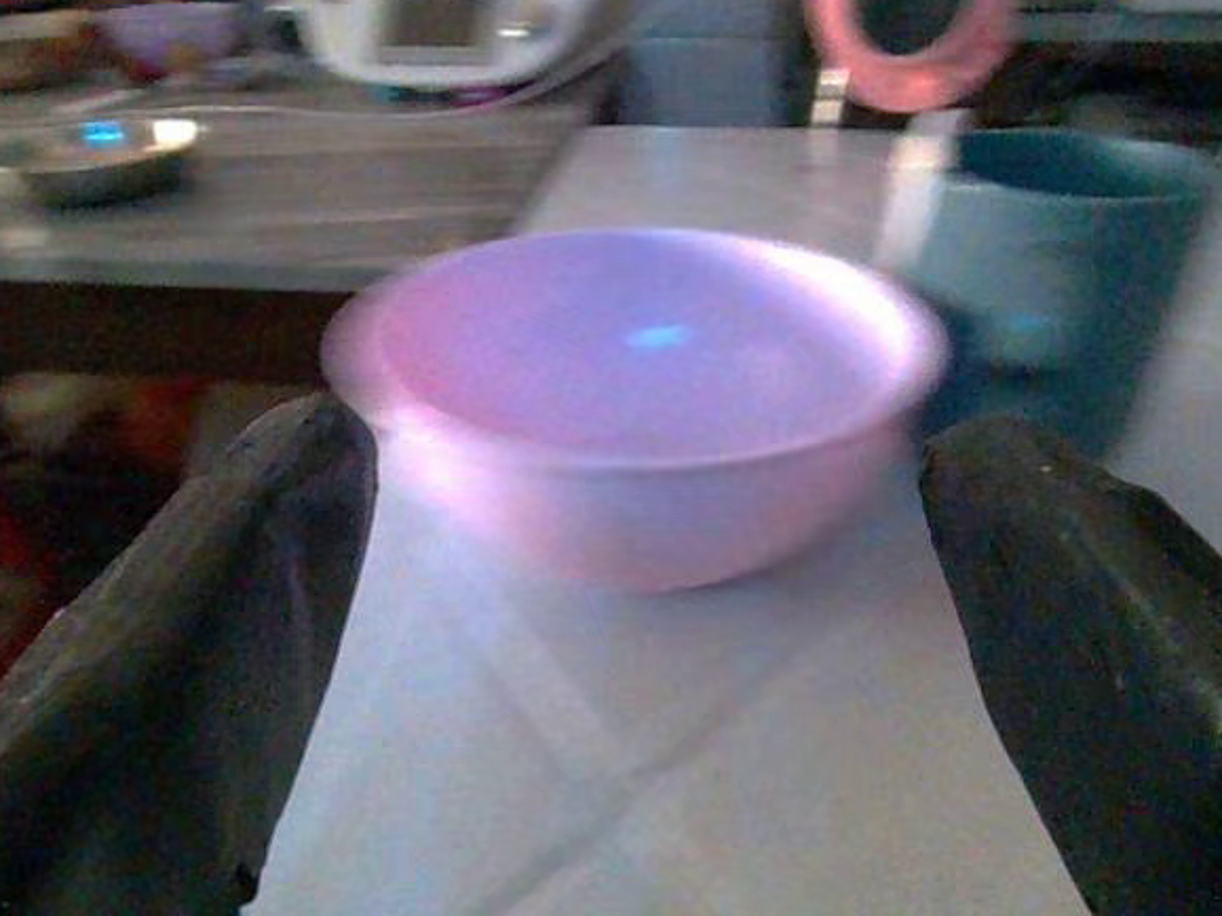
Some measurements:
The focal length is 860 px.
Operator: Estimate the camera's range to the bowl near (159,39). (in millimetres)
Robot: Looks like 901 mm.
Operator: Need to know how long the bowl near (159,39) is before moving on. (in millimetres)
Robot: around 135 mm
